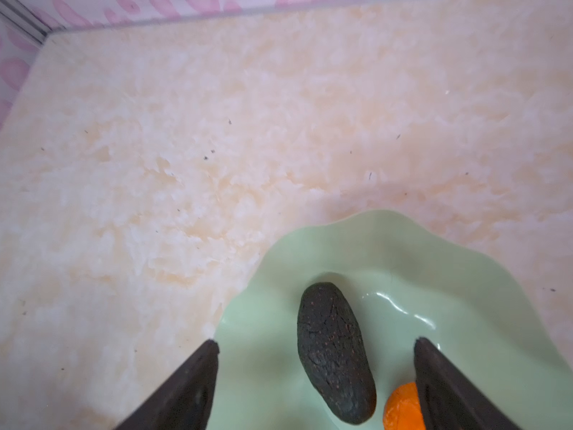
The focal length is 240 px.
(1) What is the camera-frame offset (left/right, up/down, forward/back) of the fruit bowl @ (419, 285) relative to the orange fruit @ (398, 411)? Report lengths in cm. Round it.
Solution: right 2 centimetres, up 7 centimetres, forward 2 centimetres
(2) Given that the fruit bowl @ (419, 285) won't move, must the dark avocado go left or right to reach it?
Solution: right
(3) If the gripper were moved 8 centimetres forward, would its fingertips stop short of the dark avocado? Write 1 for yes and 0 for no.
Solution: 0
